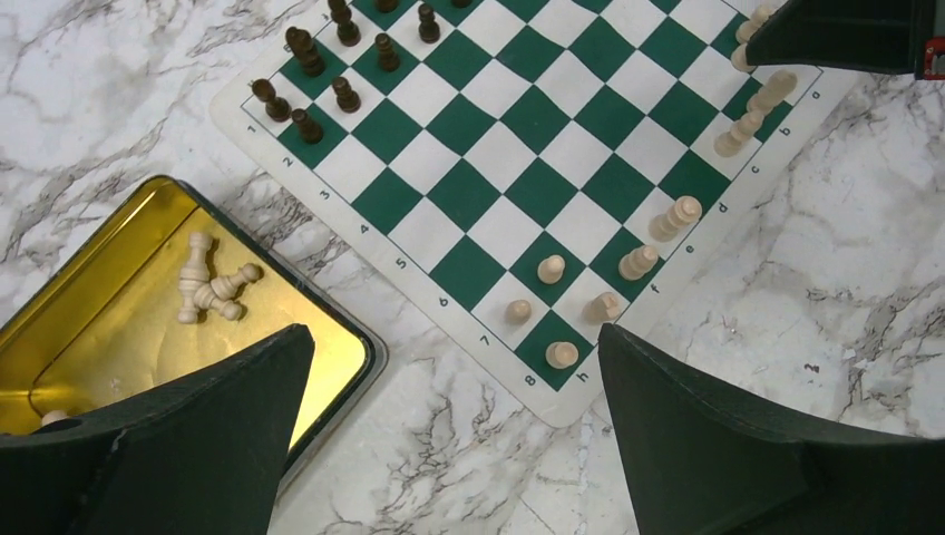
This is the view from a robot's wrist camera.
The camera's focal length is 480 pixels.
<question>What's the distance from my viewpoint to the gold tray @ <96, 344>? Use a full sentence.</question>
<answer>The z-distance from the camera to the gold tray @ <96, 344> is 30.8cm.</answer>
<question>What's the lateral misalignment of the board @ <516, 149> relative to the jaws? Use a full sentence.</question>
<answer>The lateral offset of the board @ <516, 149> from the gripper fingertips is 3.6cm right.</answer>
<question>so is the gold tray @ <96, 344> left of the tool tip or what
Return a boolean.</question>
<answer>true</answer>
